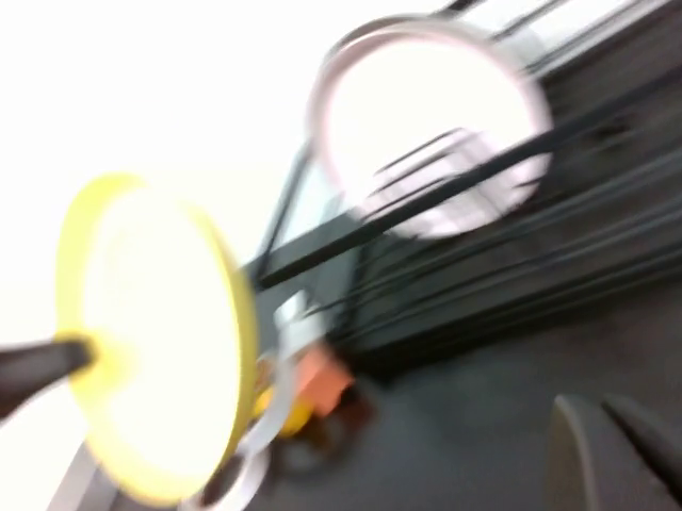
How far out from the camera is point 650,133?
18.82 inches

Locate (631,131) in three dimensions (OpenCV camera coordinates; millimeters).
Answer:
(220, -104, 491)

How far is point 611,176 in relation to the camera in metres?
0.479

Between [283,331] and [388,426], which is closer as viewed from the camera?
[388,426]

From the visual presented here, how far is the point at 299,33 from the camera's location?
26.96 inches

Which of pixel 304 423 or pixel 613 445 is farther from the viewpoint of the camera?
pixel 304 423

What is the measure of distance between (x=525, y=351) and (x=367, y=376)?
141mm

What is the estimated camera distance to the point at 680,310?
0.373 m

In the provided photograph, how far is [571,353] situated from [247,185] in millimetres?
534

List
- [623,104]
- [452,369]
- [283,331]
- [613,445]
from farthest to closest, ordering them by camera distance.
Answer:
[283,331]
[452,369]
[623,104]
[613,445]

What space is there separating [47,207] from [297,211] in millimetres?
360

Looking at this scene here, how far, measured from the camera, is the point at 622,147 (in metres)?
0.488

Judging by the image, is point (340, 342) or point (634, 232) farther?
point (340, 342)

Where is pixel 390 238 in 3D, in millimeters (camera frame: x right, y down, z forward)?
(49, -29, 617)

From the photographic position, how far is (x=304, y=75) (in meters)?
0.718

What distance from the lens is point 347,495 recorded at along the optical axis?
0.458 meters

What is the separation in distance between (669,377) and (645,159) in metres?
0.184

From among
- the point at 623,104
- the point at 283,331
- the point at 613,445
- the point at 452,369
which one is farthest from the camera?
the point at 283,331

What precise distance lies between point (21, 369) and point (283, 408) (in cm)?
22.2

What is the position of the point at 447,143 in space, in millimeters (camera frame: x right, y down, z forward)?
(90, -105, 540)

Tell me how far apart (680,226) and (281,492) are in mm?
342

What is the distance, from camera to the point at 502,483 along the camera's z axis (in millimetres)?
384

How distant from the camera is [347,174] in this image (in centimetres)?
58.3
